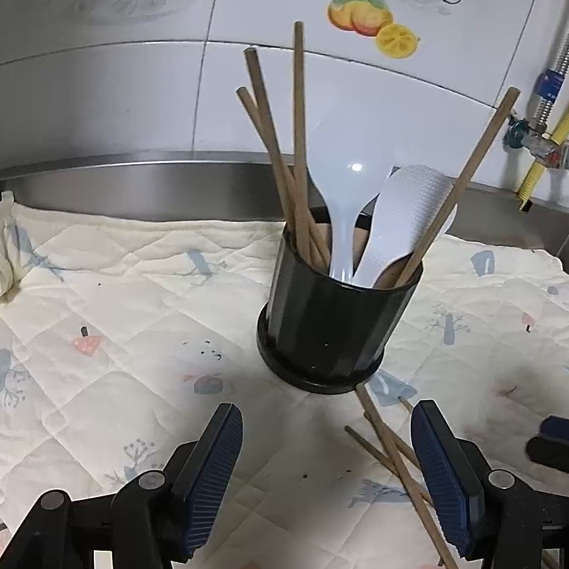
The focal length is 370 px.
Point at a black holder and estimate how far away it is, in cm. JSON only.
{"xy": [323, 330], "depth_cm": 24.7}
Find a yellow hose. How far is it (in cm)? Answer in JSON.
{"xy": [562, 125], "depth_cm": 38.0}
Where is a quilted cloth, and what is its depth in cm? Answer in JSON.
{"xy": [110, 336], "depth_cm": 27.0}
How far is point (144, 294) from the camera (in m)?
0.311
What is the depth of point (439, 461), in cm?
8.9
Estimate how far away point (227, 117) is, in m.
0.292
